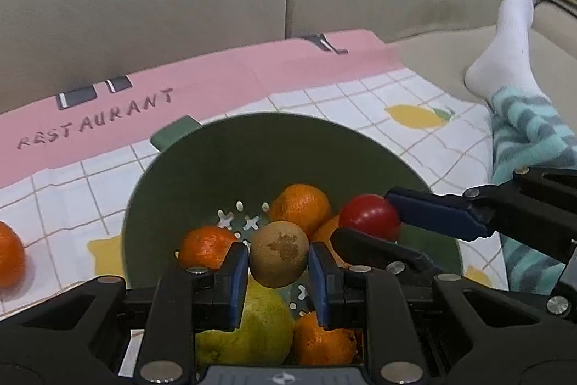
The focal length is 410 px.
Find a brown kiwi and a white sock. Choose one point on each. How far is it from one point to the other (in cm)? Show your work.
Brown kiwi: pixel (279, 253), depth ≈ 14.3 cm
White sock: pixel (508, 46), depth ≈ 50.8 cm
Offset across the image ≈ 37.5 cm
Depth offset = 50.8 - 14.3 = 36.5 cm
Distance = sqrt(offset across the image^2 + depth offset^2) = sqrt(37.5^2 + 36.5^2) = 52.3 cm
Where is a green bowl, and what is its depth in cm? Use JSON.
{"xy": [258, 146], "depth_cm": 29.0}
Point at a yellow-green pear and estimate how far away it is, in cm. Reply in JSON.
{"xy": [250, 329], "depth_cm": 19.5}
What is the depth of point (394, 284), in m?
0.094
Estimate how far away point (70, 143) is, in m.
0.346
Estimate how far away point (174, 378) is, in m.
0.059
